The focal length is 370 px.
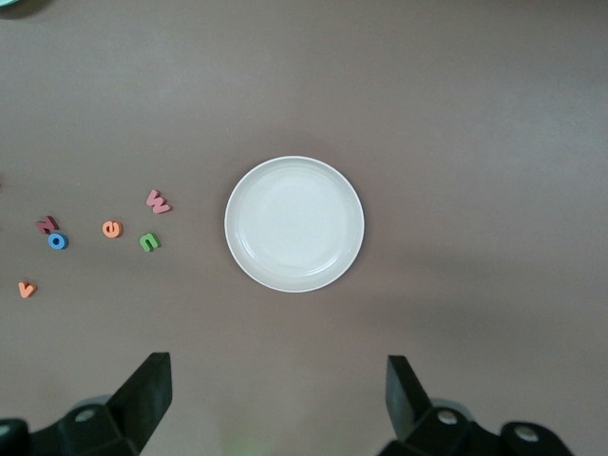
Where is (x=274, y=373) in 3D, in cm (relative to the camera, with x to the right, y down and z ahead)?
(-5.3, 23.7, 60.3)

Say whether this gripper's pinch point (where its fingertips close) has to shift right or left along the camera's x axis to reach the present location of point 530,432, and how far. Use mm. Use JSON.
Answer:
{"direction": "right", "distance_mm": 69}

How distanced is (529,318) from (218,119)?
55.6cm

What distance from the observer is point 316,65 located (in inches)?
19.63

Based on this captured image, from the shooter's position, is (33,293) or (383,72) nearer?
(383,72)

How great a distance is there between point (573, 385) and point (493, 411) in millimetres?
131

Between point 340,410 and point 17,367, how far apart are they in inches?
21.67

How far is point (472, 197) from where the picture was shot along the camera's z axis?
1.737ft

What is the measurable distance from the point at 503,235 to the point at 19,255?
0.744 m

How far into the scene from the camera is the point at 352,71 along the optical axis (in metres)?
0.499

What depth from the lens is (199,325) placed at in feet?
1.934

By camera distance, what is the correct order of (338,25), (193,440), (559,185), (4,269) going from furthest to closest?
(193,440)
(4,269)
(559,185)
(338,25)

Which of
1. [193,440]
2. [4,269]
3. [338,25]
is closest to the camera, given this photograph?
[338,25]

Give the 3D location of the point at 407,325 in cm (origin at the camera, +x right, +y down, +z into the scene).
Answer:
(15.8, 15.0, 57.5)

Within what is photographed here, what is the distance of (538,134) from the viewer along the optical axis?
0.508 meters

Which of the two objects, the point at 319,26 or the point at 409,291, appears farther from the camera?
the point at 409,291

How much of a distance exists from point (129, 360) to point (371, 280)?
42.1 cm

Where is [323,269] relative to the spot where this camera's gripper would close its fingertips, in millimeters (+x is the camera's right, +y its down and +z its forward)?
(36, 0, 386)

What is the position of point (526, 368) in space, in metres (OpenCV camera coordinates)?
(0.352, 0.222, 0.582)

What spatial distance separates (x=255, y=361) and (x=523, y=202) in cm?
47.8

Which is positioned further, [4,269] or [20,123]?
[4,269]

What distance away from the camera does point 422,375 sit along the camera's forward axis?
0.591 meters

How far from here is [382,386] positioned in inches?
23.56

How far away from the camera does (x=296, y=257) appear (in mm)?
553

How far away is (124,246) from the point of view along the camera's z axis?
56.5 centimetres

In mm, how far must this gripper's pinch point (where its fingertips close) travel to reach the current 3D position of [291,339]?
440

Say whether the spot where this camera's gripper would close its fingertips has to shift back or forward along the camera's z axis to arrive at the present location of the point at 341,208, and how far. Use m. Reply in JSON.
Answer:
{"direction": "forward", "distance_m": 0.366}
